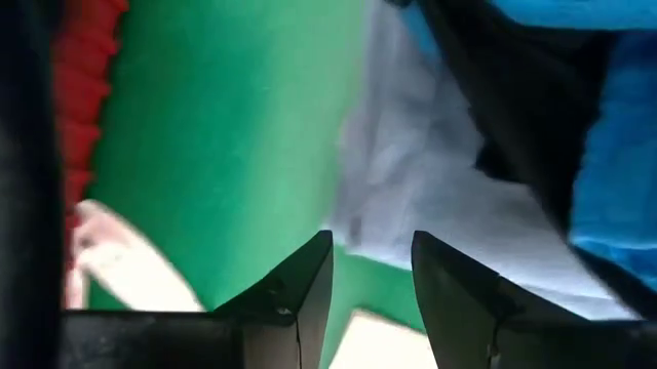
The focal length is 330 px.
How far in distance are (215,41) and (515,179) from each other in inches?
8.79

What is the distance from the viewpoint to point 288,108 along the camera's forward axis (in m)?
0.227

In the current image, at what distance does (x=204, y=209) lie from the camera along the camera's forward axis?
0.231 m

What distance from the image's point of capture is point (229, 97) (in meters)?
0.234

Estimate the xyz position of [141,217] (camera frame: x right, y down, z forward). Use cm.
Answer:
(-13.7, 2.1, 23.8)

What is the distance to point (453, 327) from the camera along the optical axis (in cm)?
7.2

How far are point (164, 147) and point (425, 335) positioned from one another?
21.7cm

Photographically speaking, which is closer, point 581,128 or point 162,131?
point 581,128

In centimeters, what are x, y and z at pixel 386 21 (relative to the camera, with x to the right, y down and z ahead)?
(3.6, -11.0, 21.7)

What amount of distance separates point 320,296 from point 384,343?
0.460 feet

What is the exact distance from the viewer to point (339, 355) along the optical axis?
20.8 cm

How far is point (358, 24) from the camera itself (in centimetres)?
22.3

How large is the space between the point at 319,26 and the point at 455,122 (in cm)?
11.3

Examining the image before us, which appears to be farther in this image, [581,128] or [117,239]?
[117,239]

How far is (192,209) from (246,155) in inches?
2.14

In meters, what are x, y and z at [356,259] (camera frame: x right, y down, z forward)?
(0.016, 0.046, 0.212)

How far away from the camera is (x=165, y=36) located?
0.246 meters

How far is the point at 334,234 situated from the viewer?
215 mm

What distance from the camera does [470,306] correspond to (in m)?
0.064

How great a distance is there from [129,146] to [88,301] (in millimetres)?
117
